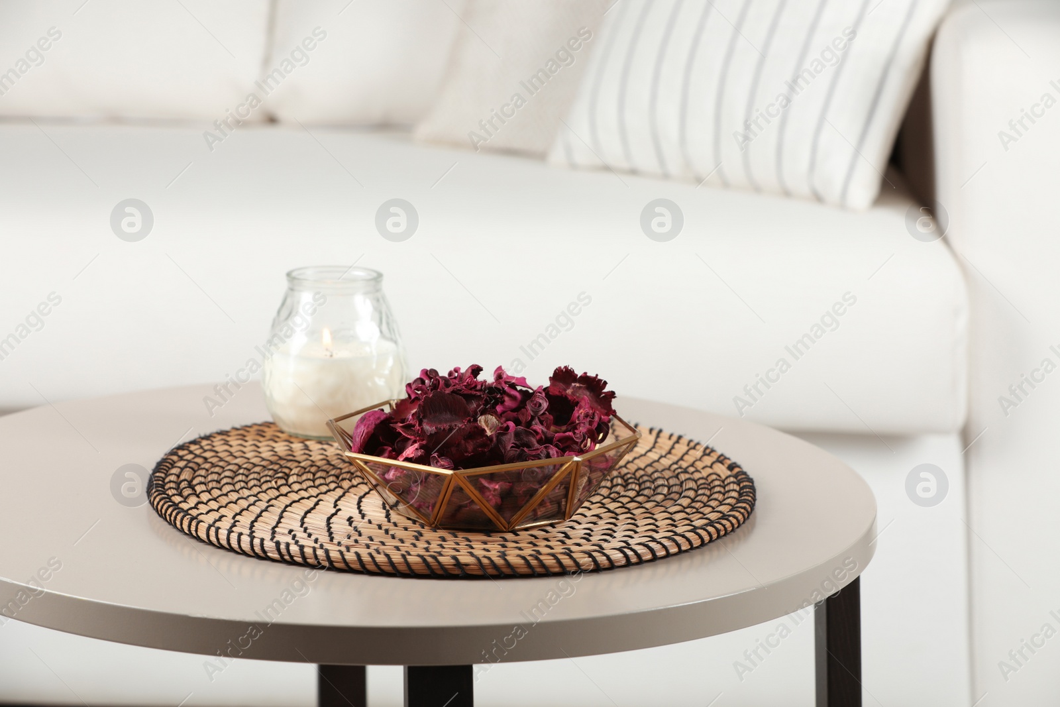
Prompt: To grasp the white candle, what opening width is needed?
Response: roughly 99 millimetres

Prompt: What is the real-world size of the woven placemat at its longest?
Response: roughly 370 millimetres

Prompt: Am I right that the glass candle jar is wider than 200 millimetres?
Response: no

Prompt: Of the woven placemat and the glass candle jar, which has the smaller depth?
Response: the woven placemat

Prompt: Please report the distance between the lens and the gold-rimmed geometric bowl.
Response: roughly 956 millimetres

